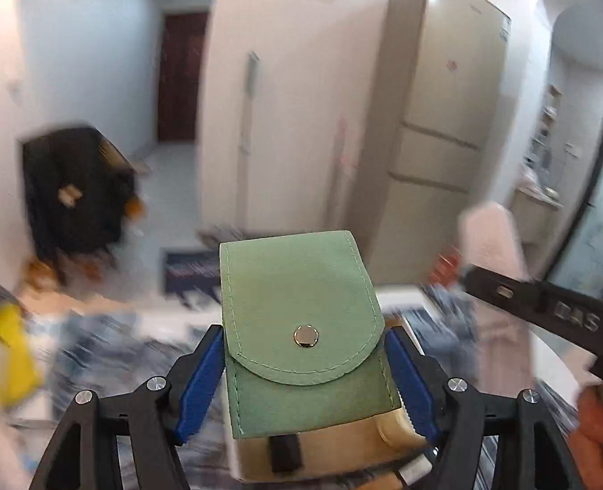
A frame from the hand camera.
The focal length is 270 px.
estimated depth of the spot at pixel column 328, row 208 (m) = 1.53
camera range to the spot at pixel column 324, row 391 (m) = 0.10
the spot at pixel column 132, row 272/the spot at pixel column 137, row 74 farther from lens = spot at pixel column 137, row 74
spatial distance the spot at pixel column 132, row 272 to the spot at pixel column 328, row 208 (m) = 1.23
